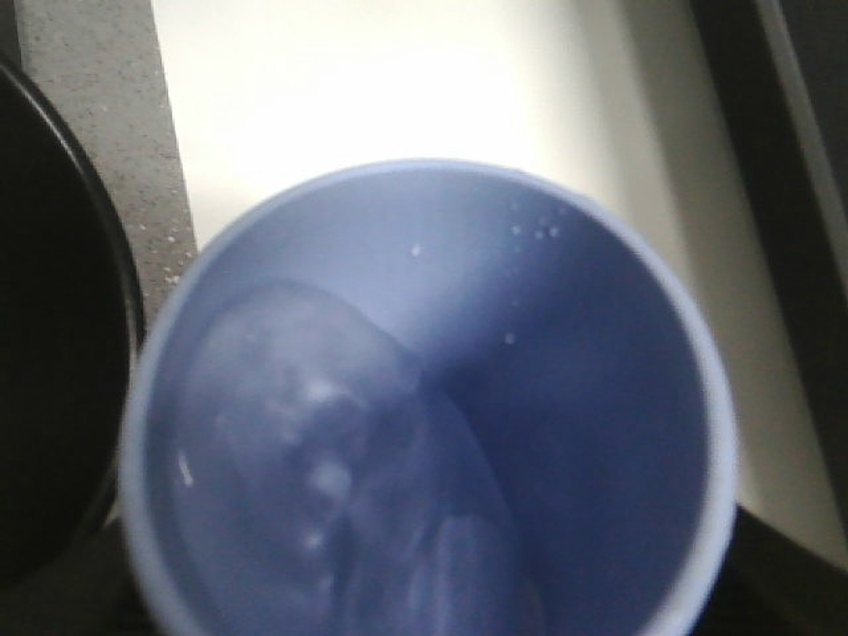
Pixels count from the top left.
For the fingers to line up with the light blue cup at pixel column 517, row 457, the hand should shift 1.5 centimetres to the right.
The scene depth at the light blue cup is 11.6 centimetres.
Seen from the wrist camera, the light blue cup sits off the gripper axis vertically, at 0.4 centimetres up.
